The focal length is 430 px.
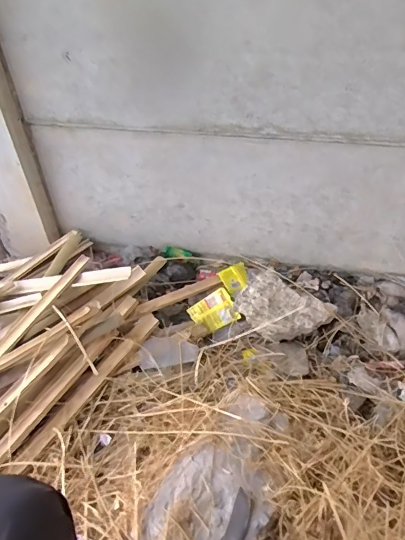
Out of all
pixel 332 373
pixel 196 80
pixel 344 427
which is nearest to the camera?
pixel 344 427

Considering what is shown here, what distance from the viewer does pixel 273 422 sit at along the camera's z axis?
87.3 centimetres

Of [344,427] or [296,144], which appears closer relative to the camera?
[344,427]

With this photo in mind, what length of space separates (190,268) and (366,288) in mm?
500

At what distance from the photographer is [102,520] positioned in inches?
31.16

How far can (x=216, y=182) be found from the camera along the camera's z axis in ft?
3.629

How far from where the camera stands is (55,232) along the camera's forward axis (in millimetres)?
1327

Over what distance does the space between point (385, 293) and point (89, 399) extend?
0.794m

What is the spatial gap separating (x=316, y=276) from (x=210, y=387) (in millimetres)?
473

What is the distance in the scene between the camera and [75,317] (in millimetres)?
1005

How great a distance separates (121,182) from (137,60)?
0.347m

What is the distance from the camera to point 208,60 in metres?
0.911

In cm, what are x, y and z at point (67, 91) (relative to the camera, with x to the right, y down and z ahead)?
(-32.5, -42.9, 103.1)

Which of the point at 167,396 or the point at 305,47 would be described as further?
the point at 167,396

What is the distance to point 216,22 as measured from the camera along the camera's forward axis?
862 millimetres

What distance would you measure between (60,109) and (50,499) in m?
0.908

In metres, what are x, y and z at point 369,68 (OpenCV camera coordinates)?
(0.337, -0.407, 0.869)

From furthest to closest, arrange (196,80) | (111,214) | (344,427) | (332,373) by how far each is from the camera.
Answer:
1. (111,214)
2. (332,373)
3. (196,80)
4. (344,427)

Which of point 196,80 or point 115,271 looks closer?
point 196,80

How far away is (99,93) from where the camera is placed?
3.335 feet

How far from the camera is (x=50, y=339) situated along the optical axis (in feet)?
3.174

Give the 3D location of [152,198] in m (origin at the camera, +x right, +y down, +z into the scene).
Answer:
(-0.142, -0.202, 1.215)

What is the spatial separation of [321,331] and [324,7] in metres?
0.716
